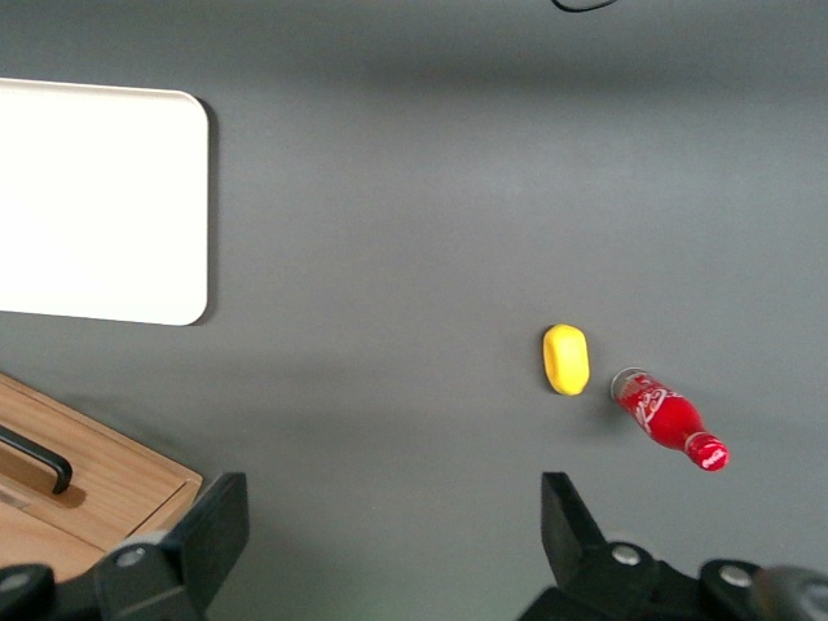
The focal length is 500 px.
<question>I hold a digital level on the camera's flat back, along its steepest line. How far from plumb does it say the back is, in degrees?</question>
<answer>81</answer>
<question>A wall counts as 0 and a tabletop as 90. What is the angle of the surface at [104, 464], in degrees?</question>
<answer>7</answer>
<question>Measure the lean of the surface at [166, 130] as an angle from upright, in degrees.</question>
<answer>89</answer>
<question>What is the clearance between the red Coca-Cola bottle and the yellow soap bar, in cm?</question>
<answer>4.2</answer>
